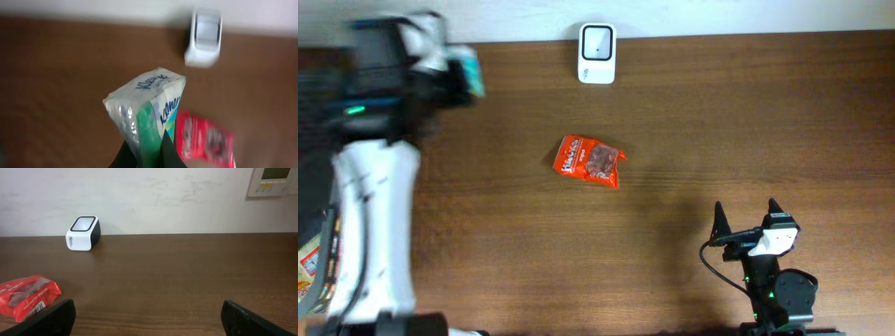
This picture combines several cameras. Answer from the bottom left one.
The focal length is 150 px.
Along the approach axis only, how far from the fingertips to the packet @ (27, 296), in mm?
=> 150 millimeters
Need to know: does aligning with the packet @ (27, 296) require a leftward move of the jaws?
=> yes
